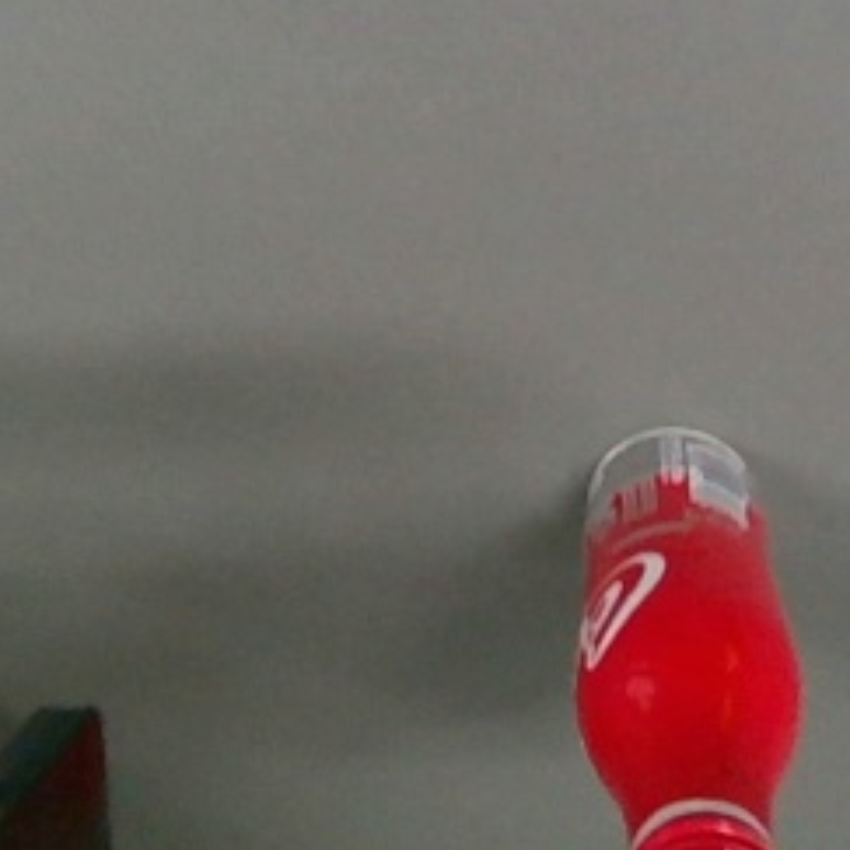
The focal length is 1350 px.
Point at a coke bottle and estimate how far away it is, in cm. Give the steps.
Position in the image: (687, 729)
Edge pixels: (578, 713), (802, 713)
Size in pixels = 802 - 578 = 224 px
Actual size: about 4.8 cm
Distance = focal length * actual size / size in pixels = 1350 * 4.8 / 224 = 28.9 cm
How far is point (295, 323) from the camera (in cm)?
38.9
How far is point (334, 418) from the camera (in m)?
0.40
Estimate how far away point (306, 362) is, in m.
0.39
